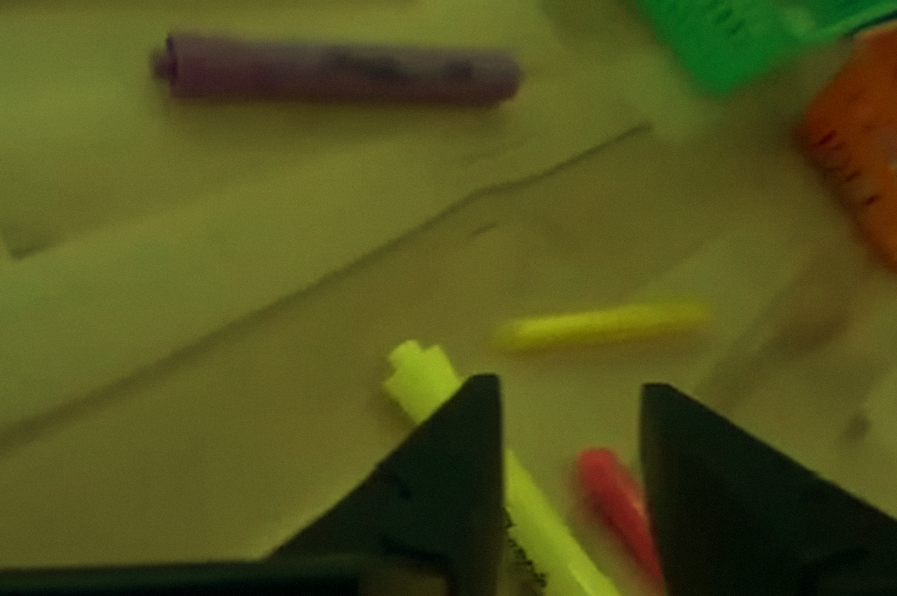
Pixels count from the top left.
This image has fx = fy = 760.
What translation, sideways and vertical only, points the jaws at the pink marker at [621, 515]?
right: 2.1 cm; down: 8.4 cm

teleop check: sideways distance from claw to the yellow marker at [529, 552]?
left: 0.6 cm

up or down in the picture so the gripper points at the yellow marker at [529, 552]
down

